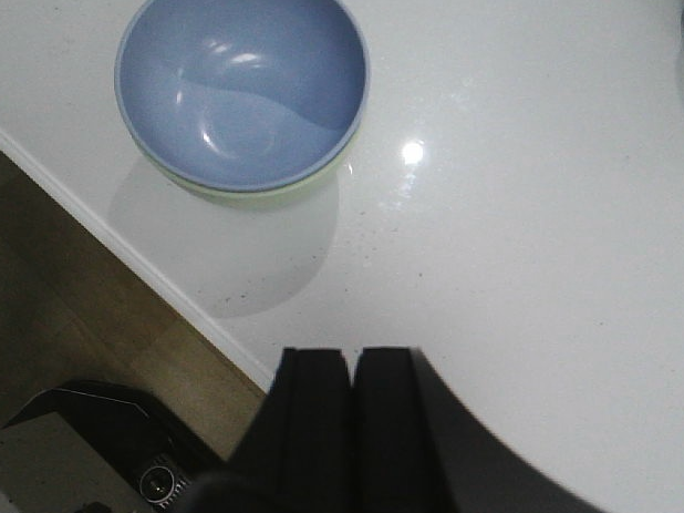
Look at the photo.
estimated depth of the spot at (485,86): 388 mm
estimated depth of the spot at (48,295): 1042 mm
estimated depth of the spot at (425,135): 370 mm
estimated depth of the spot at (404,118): 374 mm
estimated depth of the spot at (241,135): 345 mm
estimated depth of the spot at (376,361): 108 mm
